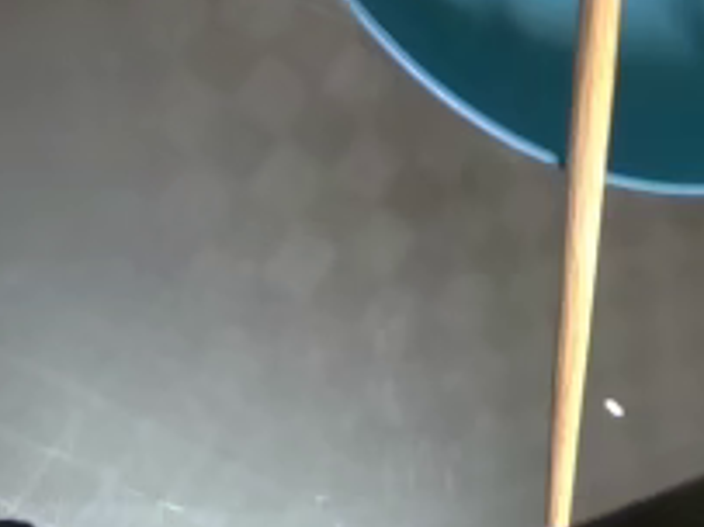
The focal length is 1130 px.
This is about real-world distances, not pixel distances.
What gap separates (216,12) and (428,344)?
0.280 ft

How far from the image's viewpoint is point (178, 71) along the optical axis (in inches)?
8.82

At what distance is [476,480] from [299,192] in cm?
8.2

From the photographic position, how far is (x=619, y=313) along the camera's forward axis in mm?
270

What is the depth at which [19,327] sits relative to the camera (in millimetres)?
227

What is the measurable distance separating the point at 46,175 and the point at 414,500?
107mm

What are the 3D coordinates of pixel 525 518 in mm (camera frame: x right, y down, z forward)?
(43, 61, 274)

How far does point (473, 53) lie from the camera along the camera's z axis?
223 mm

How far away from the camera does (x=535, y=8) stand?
24.1 cm

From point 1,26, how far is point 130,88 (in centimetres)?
2.4

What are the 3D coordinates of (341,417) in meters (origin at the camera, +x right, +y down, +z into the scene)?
(-0.001, 0.033, 0.252)

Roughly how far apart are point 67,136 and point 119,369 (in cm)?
4.7

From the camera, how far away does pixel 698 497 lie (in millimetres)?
288

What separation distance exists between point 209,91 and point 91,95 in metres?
0.021

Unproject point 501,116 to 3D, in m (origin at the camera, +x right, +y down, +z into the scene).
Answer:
(0.027, -0.027, 0.202)

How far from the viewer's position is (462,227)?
0.251 m

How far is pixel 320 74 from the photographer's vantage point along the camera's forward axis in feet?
0.764

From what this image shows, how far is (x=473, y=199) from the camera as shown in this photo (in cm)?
25.0
